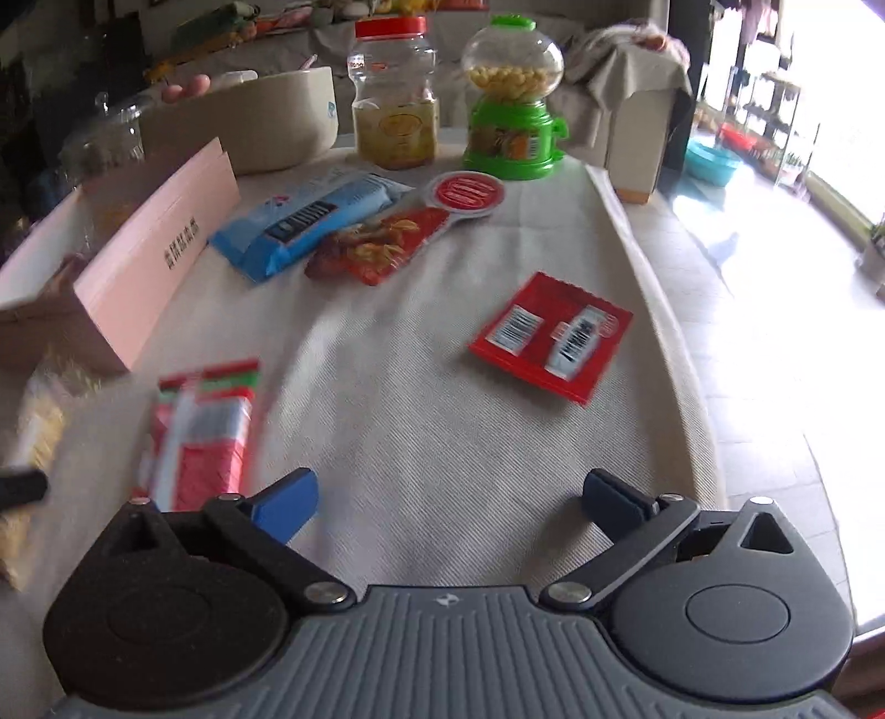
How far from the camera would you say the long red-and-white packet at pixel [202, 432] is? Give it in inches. 6.3 inches
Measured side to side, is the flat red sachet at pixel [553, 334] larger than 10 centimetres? No
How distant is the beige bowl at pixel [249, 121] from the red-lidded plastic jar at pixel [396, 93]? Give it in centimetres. 14.7 centimetres
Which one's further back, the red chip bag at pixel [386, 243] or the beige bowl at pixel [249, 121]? The beige bowl
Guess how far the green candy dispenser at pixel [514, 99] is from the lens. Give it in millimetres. 290 millimetres
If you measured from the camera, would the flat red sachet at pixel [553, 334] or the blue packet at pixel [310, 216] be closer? The flat red sachet
